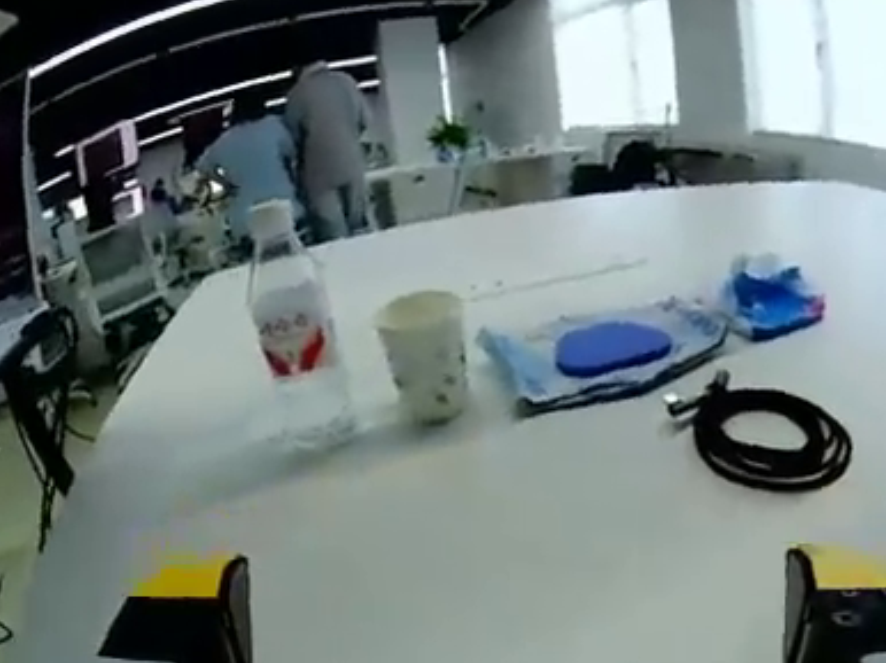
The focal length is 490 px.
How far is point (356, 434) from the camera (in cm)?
35.4
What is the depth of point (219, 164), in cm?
217.6
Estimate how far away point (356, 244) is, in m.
1.00
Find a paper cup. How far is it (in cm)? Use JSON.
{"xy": [416, 345], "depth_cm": 31.9}
